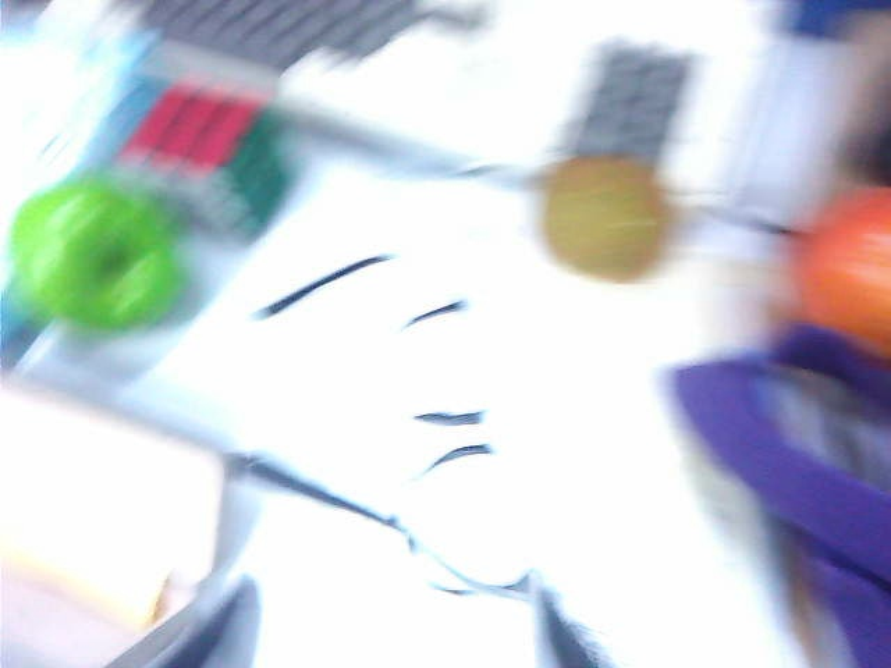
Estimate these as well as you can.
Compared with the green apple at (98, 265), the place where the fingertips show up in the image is lower.
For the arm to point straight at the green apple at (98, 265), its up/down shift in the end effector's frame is 4.3 centimeters down.
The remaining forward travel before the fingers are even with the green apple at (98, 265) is 19.7 centimeters.
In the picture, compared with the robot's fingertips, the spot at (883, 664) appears lower.
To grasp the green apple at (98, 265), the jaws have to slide left.
